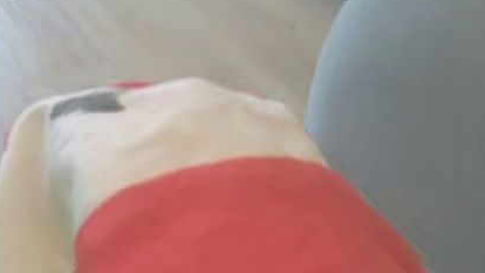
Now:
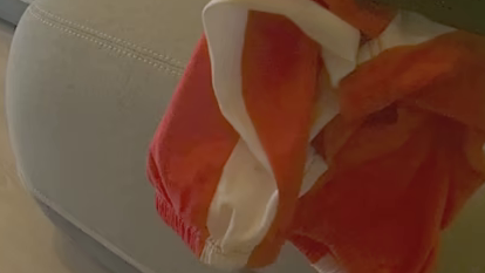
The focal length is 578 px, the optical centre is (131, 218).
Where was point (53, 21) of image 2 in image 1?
out of view
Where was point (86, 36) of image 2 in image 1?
out of view
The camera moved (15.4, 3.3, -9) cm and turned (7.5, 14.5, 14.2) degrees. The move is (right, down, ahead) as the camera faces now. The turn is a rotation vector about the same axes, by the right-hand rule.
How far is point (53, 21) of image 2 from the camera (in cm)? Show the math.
Same point in image 1: out of view, so can't triangulate
Depth by eye ≈ 57.5 cm
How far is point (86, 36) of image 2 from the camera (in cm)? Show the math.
Same point in image 1: out of view, so can't triangulate
Depth by eye ≈ 54.7 cm
